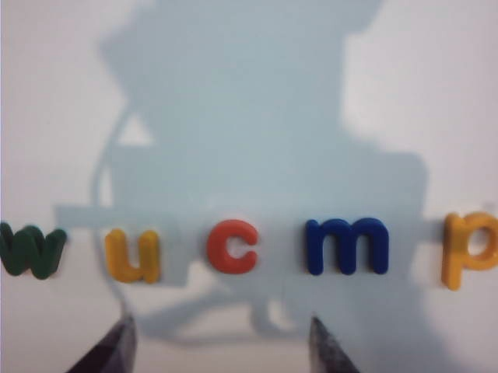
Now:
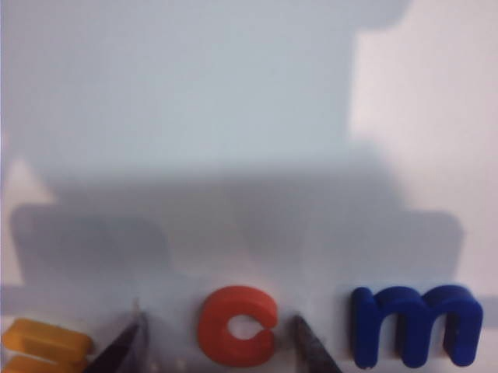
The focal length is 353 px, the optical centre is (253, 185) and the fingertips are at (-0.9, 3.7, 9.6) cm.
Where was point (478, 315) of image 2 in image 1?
[385, 233]
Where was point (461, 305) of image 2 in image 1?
[372, 226]
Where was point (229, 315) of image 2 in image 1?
[227, 235]
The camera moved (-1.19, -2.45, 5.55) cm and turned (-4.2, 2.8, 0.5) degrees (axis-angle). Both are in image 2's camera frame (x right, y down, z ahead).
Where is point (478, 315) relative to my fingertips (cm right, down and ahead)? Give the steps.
Match in image 1: (385, 233)
Lens distortion: small
Corrected for the turn = (385, 233) rotated by (4.2, -2.8, -0.5) degrees = (365, 205)
Disparity in x = 365 - 478 = -113 px
Pixels from centre = 365 - 253 = 112 px
Depth = (focal length · move right - pixels from centre · move ahead) / disparity = (353 · (-1.19) - 112 · 5.55) / (-113) = (-420.07 - 621.6) / (-113) = -1041.67 / (-113) = 9.2 cm
Right of the camera = (x - centre x) · depth / focal length = (478 - 253) · 9.2 / 353 = 5.9 cm
Down from the camera = (y - centre y) · depth / focal length = (315 - 185) · 9.2 / 353 = 3.4 cm
From the fingertips = (right, down, depth) - fingertips = (5.9, 3.4, 9.2) - (-0.9, 3.7, 9.6) = (6.8, -0.3, -0.4) cm
Is that point where the fingertips would close? no
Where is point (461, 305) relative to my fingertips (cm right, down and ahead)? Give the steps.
Match in image 1: (372, 226)
Lens distortion: small
Corrected for the turn = (372, 226) rotated by (4.2, -2.8, -0.5) degrees = (353, 199)
Disparity in x = 353 - 461 = -108 px
Pixels from centre = 353 - 253 = 100 px
Depth = (focal length · move right - pixels from centre · move ahead) / disparity = (353 · (-1.19) - 100 · 5.55) / (-108) = (-420.07 - 555) / (-108) = -975.07 / (-108) = 9.0 cm
Right of the camera = (x - centre x) · depth / focal length = (461 - 253) · 9.0 / 353 = 5.3 cm
Down from the camera = (y - centre y) · depth / focal length = (305 - 185) · 9.0 / 353 = 3.1 cm
From the fingertips = (right, down, depth) - fingertips = (5.3, 3.1, 9.0) - (-0.9, 3.7, 9.6) = (6.2, -0.6, -0.6) cm
Is that point where the fingertips would close? no
